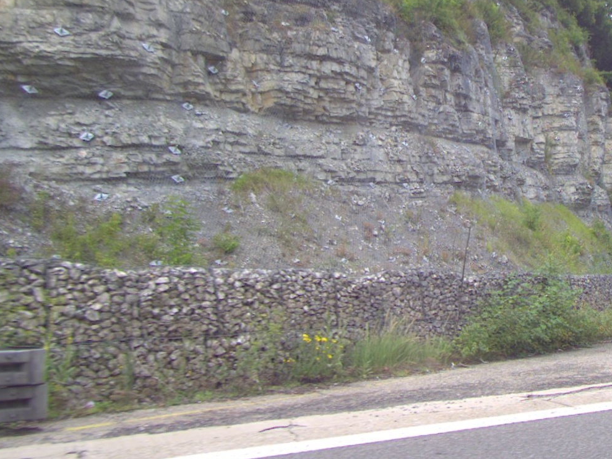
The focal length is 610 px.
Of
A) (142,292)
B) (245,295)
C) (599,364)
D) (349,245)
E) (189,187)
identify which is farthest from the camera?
(349,245)

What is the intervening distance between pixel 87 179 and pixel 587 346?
12.3m

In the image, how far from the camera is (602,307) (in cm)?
1402

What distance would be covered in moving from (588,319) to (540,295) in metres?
1.73

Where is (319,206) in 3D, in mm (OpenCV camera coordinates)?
(462, -654, 18454)

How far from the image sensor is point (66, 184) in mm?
15444

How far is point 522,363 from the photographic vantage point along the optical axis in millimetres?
10220

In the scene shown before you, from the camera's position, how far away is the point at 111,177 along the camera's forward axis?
632 inches

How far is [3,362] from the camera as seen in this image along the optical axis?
5.93 m

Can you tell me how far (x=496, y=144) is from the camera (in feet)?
98.1

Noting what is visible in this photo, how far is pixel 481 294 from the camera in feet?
39.0

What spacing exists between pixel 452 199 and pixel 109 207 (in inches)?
499

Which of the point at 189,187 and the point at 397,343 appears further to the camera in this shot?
the point at 189,187

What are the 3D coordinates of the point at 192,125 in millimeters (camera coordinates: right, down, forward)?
(-2976, -2671, 17321)

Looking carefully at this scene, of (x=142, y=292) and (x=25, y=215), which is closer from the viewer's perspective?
(x=142, y=292)

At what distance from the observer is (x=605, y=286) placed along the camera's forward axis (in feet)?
54.4

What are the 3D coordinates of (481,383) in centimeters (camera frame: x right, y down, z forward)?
(246, 207, 817)

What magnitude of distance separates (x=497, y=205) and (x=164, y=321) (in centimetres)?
1980

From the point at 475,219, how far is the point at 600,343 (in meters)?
9.87

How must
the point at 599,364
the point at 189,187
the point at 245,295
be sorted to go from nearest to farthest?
the point at 245,295
the point at 599,364
the point at 189,187

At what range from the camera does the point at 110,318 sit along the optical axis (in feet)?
25.3

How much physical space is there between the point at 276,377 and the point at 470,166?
59.9ft

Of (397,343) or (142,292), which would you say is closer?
(142,292)
